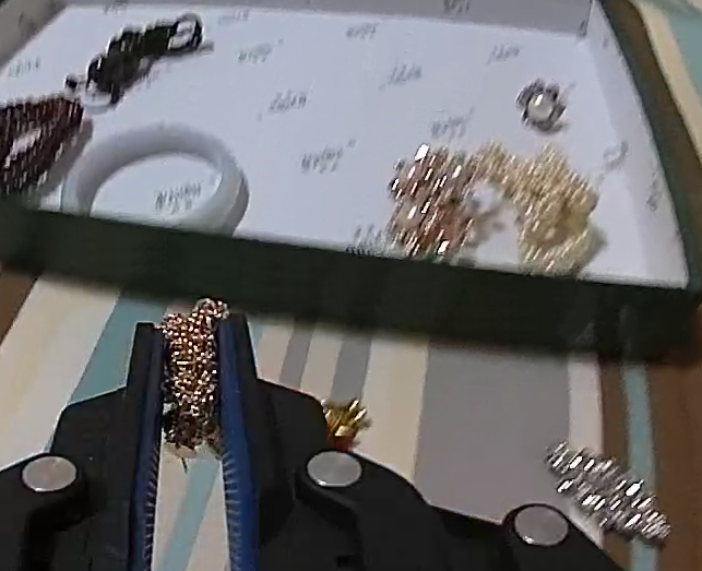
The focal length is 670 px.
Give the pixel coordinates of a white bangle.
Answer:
[168, 180]

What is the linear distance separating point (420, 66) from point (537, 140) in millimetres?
74

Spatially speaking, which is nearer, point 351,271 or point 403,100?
point 351,271

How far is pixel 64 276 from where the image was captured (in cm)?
22.2

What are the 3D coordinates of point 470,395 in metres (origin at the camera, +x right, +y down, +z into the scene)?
(0.037, 0.034, 0.199)

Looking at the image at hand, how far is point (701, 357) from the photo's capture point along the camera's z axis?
205 mm

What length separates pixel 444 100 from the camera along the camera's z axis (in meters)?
0.294

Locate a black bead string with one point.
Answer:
[141, 55]

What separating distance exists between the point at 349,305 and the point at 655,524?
116mm

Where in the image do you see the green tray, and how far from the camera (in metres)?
(261, 273), 0.200 metres

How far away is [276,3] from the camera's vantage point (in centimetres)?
34.6

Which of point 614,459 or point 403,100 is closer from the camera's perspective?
point 614,459

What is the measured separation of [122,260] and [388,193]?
103 millimetres

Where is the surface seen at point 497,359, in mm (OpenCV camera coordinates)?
(47, 24, 207)

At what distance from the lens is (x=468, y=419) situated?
0.637ft

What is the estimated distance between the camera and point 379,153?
26.9 cm

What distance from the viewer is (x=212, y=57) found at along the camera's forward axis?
12.45 inches

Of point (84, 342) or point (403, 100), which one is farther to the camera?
point (403, 100)

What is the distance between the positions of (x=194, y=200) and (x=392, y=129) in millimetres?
90

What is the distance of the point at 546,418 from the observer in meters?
0.194

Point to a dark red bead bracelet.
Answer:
[21, 142]
